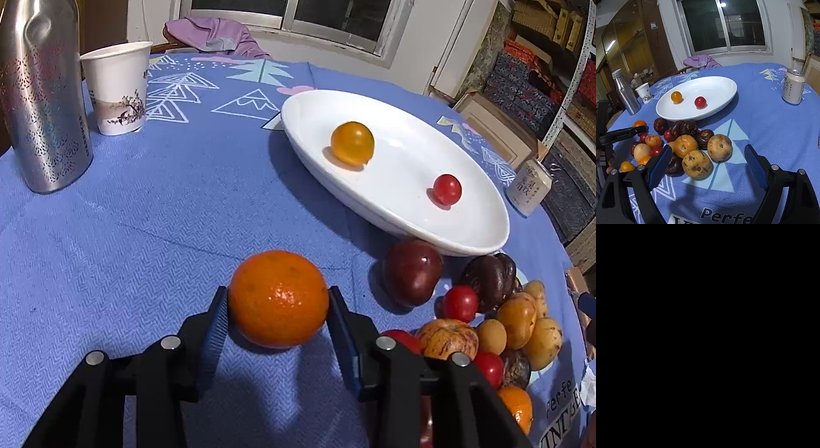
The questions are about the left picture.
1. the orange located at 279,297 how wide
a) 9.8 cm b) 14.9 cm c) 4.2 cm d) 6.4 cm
c
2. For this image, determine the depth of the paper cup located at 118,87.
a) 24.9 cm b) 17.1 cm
b
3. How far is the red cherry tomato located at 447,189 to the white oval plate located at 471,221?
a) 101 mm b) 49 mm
b
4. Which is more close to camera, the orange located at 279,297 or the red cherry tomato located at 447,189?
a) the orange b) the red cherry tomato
a
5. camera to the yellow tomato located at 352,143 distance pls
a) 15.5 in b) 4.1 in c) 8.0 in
c
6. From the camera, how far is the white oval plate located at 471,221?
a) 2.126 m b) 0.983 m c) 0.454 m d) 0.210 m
d
